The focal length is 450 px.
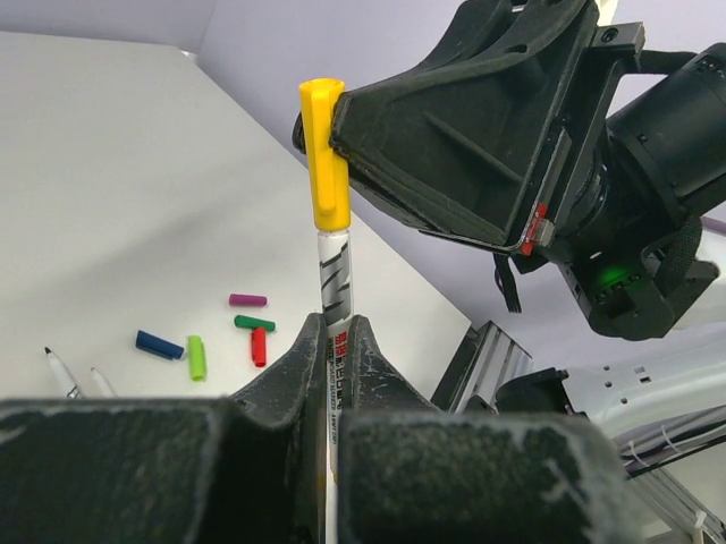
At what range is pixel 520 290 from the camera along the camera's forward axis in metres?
0.71

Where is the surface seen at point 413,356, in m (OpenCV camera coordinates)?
(0.068, 0.107, 0.585)

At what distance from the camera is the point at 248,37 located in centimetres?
76.1

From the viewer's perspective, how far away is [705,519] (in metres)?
0.70

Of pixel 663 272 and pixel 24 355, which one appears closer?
pixel 663 272

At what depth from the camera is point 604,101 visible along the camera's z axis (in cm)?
17.1

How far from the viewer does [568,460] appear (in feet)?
0.10

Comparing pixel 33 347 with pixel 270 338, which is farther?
pixel 270 338

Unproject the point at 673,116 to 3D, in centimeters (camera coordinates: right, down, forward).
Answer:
(15.0, -7.6, 21.1)

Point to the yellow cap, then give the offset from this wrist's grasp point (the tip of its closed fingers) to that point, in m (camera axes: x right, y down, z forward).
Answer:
(324, 159), offset (-0.012, -0.051, -0.025)

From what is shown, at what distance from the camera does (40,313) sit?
35.1 centimetres

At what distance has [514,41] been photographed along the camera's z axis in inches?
6.23

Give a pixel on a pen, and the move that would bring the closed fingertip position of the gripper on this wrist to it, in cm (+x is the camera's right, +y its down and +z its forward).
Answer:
(334, 266), offset (-1.0, -2.1, -1.6)

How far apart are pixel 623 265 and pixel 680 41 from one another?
414 millimetres

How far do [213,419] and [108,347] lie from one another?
387 mm

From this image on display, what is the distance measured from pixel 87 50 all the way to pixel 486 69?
691 millimetres

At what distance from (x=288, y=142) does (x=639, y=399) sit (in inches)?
25.60

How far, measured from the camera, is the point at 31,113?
1.594 feet

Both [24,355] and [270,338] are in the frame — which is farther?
[270,338]
